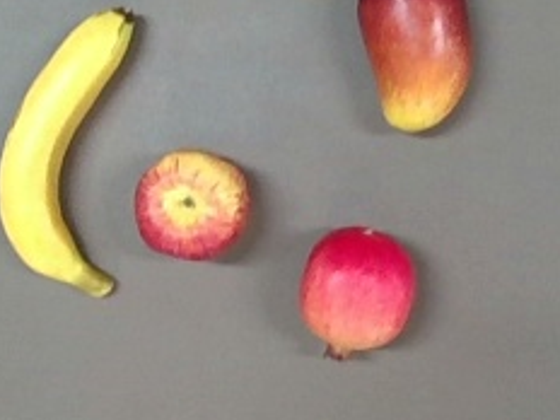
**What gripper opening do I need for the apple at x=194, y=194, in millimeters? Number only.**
72

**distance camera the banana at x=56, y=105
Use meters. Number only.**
0.611

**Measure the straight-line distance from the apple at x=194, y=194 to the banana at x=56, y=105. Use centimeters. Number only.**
11.5

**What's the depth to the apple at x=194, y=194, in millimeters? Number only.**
585

